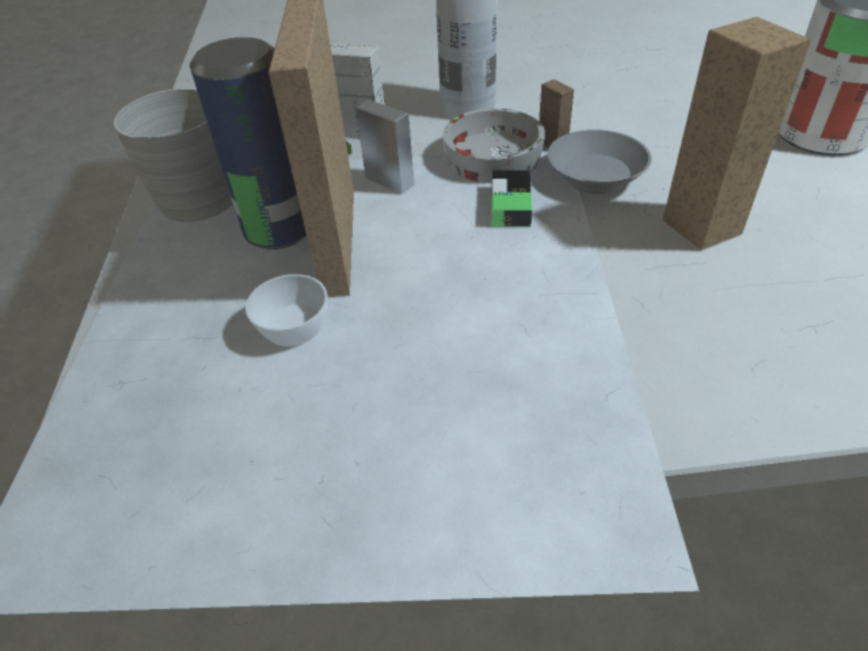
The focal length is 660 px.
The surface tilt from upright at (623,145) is 37 degrees.
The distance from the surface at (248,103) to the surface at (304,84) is 77 millimetres.
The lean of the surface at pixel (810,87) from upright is 0 degrees.
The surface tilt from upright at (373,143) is 0 degrees.
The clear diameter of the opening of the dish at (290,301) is 47 millimetres.
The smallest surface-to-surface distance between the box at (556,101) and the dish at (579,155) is 7 millimetres.
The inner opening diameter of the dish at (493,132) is 74 millimetres.
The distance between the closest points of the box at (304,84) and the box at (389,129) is 21 millimetres.
